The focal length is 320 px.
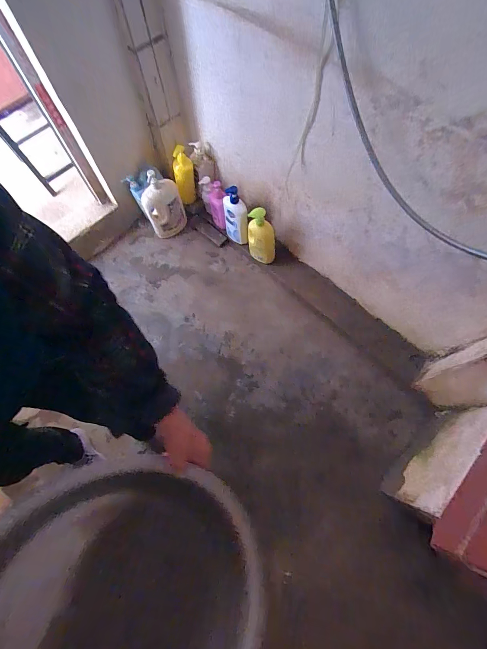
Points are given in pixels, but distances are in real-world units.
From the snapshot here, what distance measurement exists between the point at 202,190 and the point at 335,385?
0.97 metres

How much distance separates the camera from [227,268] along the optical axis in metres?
1.42

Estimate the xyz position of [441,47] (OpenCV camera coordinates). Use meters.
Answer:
(0.333, -0.466, 0.534)

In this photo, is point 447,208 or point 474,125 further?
point 447,208

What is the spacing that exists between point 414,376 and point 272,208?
0.81 meters

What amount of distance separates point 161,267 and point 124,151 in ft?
1.54

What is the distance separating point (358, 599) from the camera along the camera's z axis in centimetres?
108.2

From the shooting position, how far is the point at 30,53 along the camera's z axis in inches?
33.46

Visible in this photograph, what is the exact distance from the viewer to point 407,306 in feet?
3.48

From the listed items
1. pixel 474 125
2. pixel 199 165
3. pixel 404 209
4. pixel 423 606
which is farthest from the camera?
pixel 199 165

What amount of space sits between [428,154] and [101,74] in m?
1.02

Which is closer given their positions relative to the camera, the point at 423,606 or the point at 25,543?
the point at 25,543

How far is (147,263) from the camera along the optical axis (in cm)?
145.2

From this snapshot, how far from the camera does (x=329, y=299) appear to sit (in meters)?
1.28

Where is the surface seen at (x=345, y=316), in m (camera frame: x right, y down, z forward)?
(0.403, -0.030, 1.249)

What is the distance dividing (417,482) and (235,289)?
0.95 meters

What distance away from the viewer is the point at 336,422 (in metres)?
1.14

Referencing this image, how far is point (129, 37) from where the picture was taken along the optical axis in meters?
0.98

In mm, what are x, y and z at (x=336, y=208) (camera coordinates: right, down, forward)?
(300, -374, 1020)

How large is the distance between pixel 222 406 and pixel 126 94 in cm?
116.6

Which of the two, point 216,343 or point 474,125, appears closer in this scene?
point 474,125

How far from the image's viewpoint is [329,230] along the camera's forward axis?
3.577 feet

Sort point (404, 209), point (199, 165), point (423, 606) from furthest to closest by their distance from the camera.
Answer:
point (199, 165) → point (423, 606) → point (404, 209)
